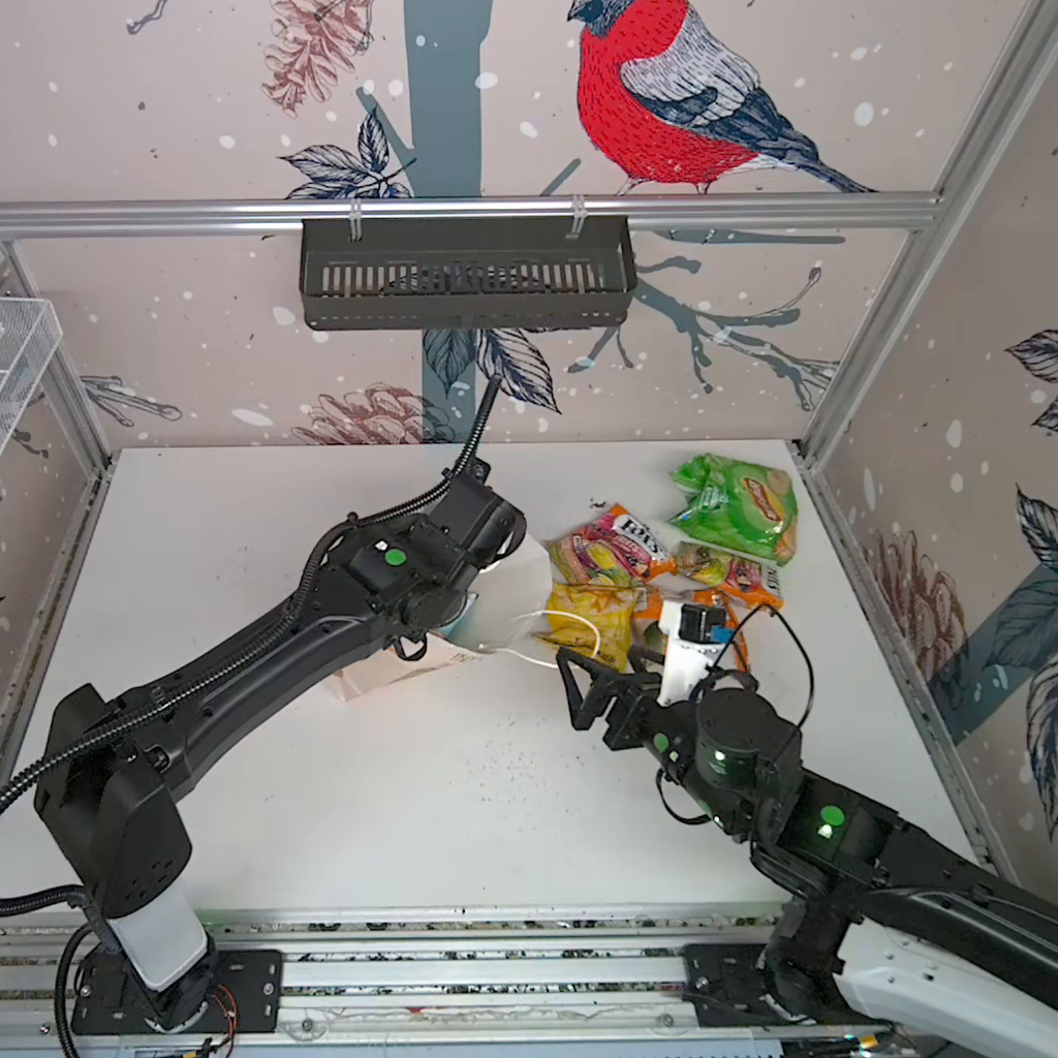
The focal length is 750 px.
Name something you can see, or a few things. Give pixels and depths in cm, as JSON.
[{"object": "Fox's fruits candy packet", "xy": [619, 547], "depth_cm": 106.2}, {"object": "green snack packet", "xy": [749, 505], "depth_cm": 104.3}]
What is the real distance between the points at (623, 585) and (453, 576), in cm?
50.4
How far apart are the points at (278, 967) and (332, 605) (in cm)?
46.5
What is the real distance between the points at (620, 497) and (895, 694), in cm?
43.7
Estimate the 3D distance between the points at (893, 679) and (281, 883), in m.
0.806
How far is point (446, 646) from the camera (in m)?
0.747
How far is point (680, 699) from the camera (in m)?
0.652
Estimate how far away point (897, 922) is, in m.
0.519
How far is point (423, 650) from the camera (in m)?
0.655
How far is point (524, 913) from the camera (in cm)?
81.0
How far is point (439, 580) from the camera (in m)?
0.554
